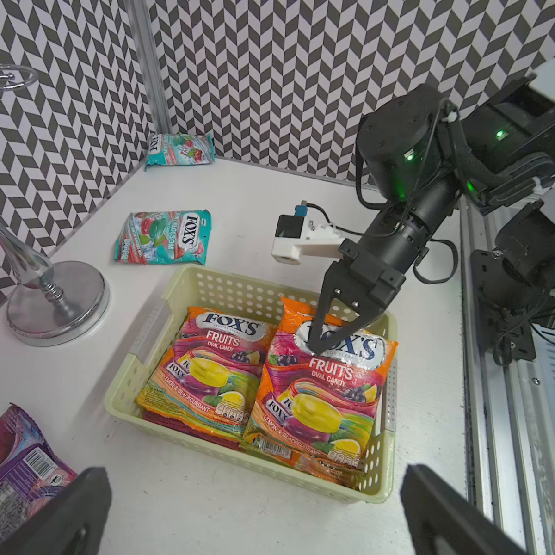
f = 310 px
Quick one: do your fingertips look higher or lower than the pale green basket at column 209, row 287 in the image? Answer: The fingertips are lower in the image.
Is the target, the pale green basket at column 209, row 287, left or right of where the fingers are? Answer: Left.
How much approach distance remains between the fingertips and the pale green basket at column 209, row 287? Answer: Roughly 34.2 cm ahead of the tips.
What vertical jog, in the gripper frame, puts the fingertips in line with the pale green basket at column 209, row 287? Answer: It's 10.5 cm down.
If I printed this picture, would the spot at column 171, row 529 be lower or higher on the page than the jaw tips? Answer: In the picture, the spot at column 171, row 529 appears lower than the jaw tips.
